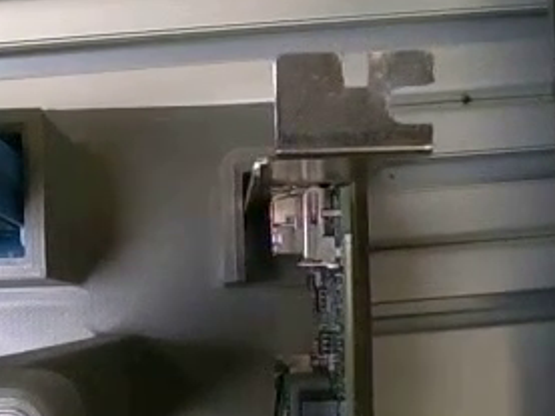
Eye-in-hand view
- the grey holder at column 65, row 205 camera distance: 7.6 inches
- the grey holder at column 65, row 205 to the surface at column 421, row 269 dist: 3.9 inches
- the surface at column 297, row 293 z-depth: 8.5 inches
- the surface at column 297, row 293 distance from the surface at column 271, row 297: 0.3 inches
